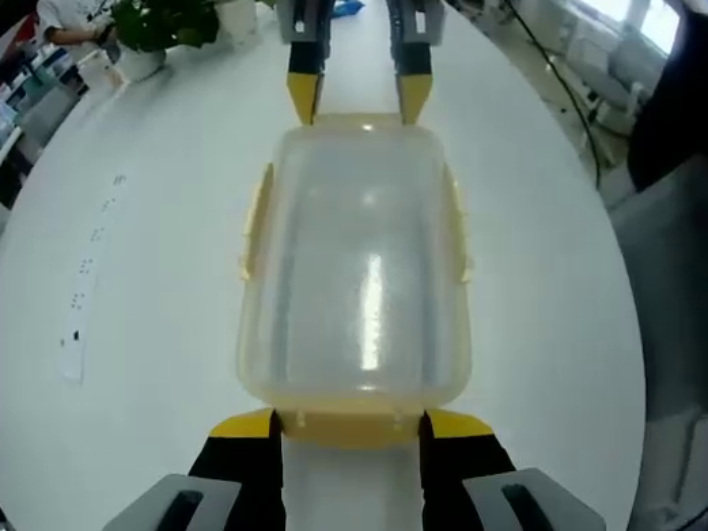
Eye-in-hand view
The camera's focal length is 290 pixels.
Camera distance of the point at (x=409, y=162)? ~8.8 inches
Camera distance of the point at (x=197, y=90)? ~13.6 inches
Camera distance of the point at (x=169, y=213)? ~9.5 inches
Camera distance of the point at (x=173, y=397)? ~6.8 inches
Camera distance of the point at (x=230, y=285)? ~8.2 inches
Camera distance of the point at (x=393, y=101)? ~11.7 inches
